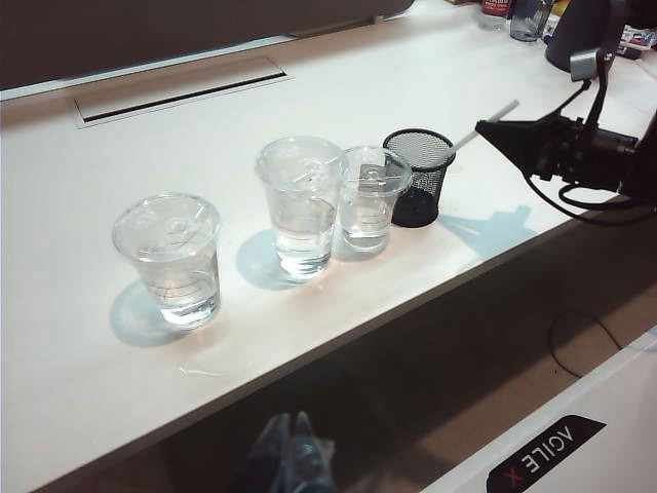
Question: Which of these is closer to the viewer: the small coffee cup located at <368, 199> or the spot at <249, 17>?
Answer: small coffee cup located at <368, 199>

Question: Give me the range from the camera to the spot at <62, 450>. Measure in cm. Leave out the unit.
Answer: 41.2

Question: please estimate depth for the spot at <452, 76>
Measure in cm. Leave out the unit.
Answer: 95.4

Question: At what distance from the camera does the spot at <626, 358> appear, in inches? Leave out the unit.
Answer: 19.3

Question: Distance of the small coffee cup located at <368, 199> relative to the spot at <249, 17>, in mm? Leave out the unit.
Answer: 643

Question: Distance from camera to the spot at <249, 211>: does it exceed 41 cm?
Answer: yes

